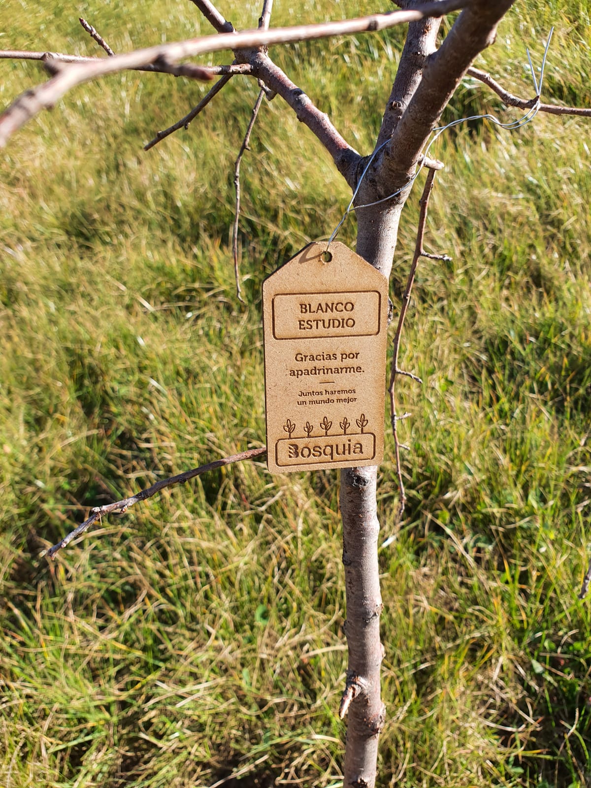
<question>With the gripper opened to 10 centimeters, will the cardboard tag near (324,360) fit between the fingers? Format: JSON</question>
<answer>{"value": true}</answer>
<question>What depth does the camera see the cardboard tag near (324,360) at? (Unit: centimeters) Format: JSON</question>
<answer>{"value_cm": 44.0}</answer>
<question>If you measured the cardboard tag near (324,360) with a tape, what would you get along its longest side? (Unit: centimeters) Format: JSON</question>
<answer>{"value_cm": 10.3}</answer>
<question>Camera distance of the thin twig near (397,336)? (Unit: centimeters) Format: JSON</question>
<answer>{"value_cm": 49.7}</answer>
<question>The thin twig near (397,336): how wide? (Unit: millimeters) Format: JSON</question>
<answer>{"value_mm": 4}</answer>
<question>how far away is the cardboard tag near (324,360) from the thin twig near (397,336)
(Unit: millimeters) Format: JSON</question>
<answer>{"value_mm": 72}</answer>
